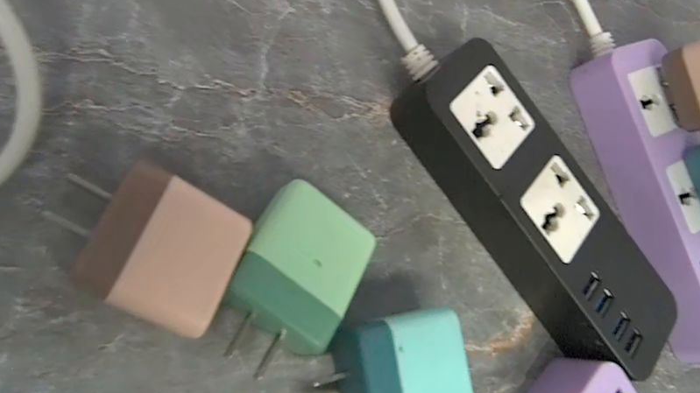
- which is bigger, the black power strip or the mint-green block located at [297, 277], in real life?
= black power strip
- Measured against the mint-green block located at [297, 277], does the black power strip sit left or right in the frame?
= right
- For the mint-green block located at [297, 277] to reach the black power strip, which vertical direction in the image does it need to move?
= up
